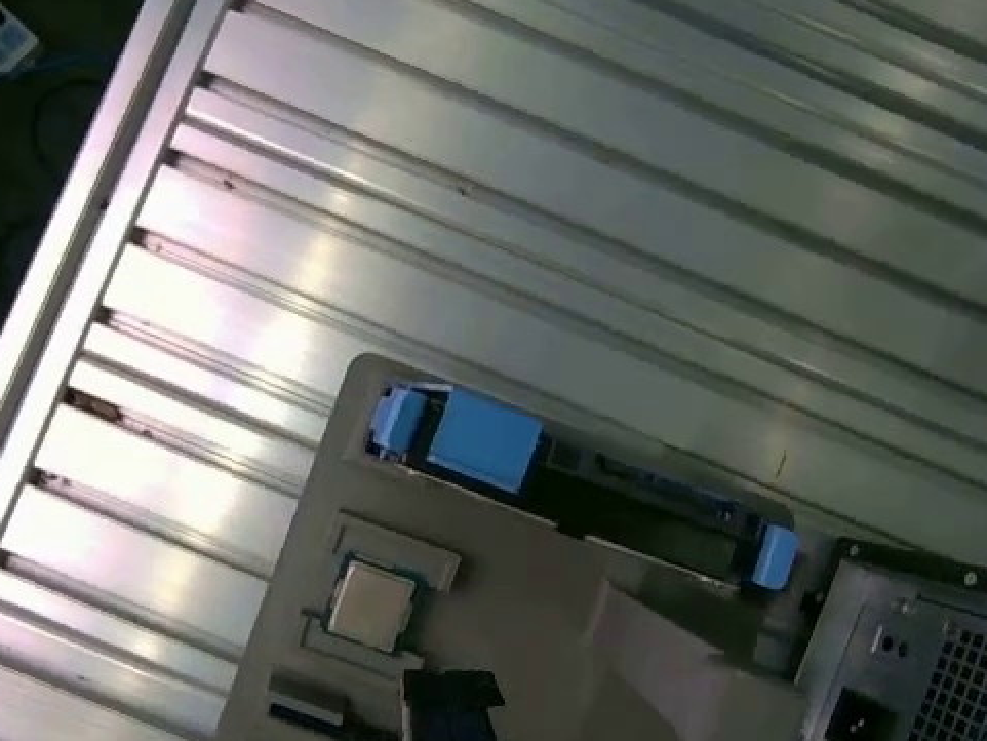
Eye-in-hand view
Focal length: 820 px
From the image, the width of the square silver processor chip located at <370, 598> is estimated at 0.034 m.
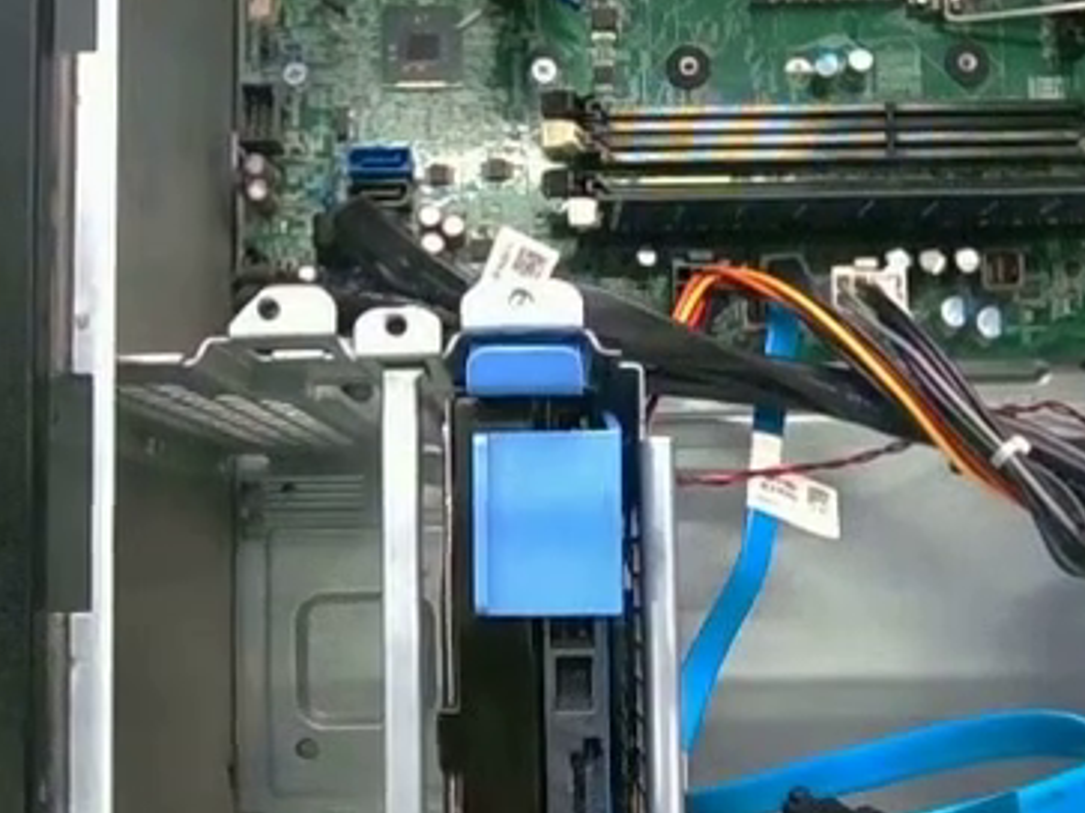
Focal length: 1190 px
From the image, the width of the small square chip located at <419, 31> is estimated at 0.021 m.
